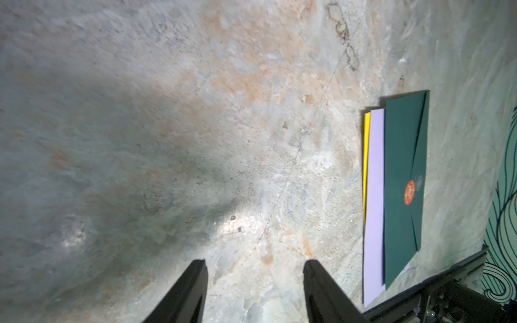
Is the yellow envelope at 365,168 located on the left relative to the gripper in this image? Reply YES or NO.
NO
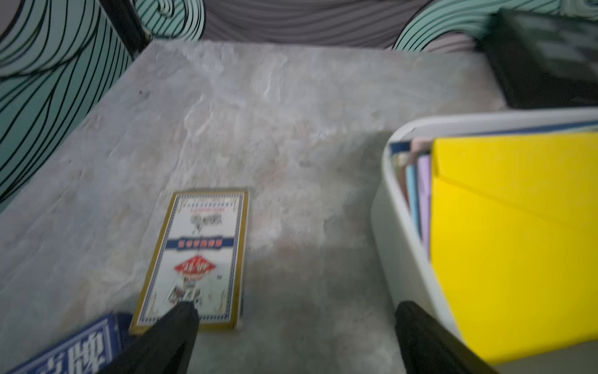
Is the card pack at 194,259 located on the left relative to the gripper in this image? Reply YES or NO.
YES
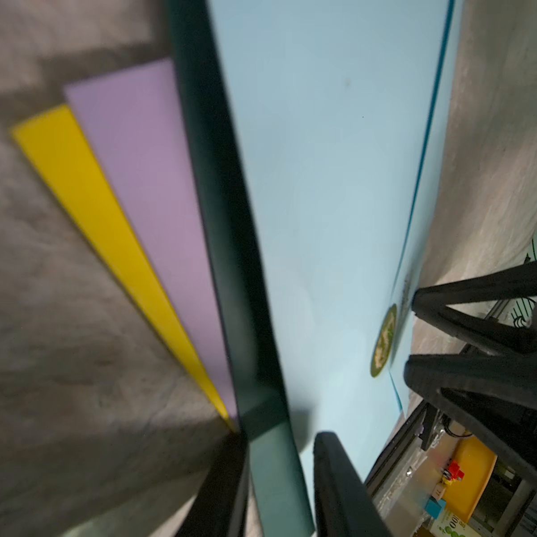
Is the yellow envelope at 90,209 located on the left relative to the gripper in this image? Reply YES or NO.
YES
